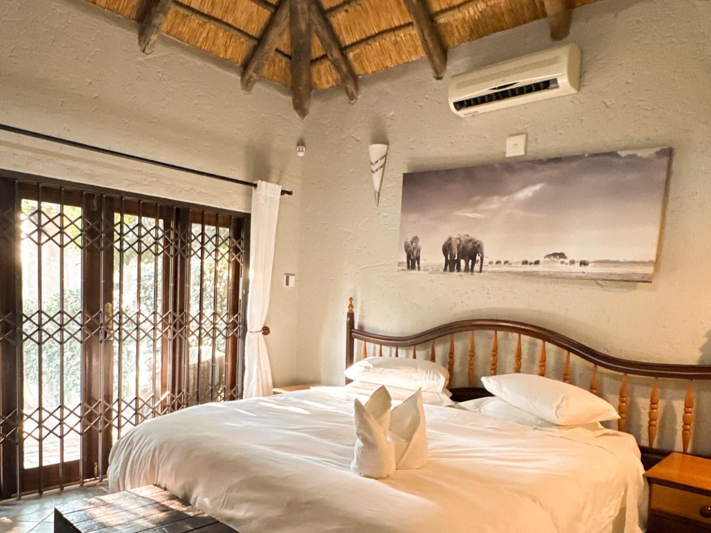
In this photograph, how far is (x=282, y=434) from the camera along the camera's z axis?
217cm

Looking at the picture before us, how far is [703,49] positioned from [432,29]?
4.97 feet

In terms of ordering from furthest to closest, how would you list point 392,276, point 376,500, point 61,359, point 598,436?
1. point 392,276
2. point 61,359
3. point 598,436
4. point 376,500

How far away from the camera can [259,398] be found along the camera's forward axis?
286cm

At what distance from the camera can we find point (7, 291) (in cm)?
274

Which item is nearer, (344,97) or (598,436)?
(598,436)

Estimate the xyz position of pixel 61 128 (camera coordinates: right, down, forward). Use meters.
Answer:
(-1.73, -0.81, 2.88)

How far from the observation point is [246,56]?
3707 millimetres

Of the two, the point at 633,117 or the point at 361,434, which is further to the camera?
the point at 633,117

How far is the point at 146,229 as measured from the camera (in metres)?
3.32

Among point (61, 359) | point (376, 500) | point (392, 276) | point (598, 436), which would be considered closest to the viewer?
point (376, 500)

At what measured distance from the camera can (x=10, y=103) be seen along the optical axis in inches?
106

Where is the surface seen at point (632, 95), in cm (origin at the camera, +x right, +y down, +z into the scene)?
(147, -91, 260)

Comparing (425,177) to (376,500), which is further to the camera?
(425,177)

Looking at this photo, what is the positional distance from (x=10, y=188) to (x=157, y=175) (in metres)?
0.84

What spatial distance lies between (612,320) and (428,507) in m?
1.70

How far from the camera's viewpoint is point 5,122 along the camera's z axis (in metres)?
2.67

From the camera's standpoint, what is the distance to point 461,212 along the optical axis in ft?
10.4

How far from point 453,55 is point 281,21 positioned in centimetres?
123

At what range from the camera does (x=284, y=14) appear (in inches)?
135

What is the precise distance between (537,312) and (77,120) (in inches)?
117

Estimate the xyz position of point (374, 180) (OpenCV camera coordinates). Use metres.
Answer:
(0.14, -0.65, 3.70)

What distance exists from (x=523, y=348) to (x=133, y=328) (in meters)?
2.49
